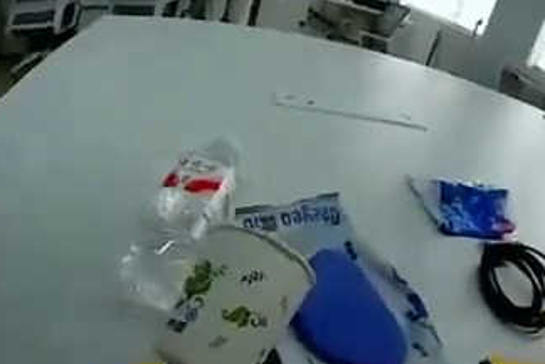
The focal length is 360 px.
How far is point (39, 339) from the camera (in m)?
0.160
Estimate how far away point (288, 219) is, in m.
0.294
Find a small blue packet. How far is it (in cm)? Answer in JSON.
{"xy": [463, 209], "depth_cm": 41.3}
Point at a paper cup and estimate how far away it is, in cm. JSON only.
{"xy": [246, 285], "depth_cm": 17.2}
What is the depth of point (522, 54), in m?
2.542
